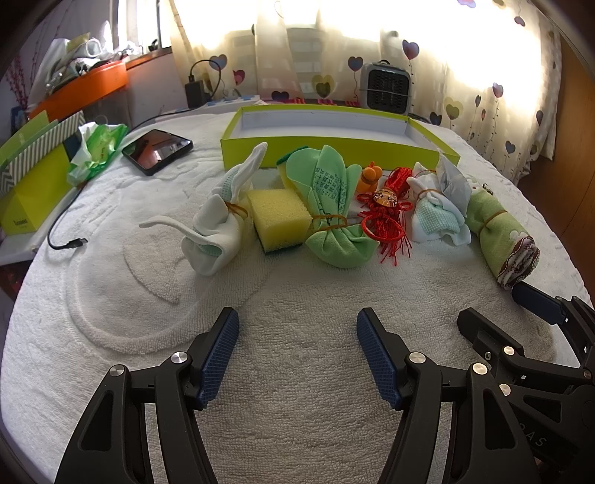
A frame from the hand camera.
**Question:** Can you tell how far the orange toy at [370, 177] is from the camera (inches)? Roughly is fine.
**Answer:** 7 in

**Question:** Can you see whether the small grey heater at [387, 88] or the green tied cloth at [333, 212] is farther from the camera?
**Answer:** The small grey heater

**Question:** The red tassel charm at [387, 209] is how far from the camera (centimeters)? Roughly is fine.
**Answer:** 16 cm

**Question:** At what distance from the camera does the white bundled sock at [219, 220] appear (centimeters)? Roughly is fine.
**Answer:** 14 cm

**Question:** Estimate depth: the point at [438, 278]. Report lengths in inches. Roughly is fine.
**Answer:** 5 in

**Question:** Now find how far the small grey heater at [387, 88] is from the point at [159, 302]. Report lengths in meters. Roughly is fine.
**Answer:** 0.55 m

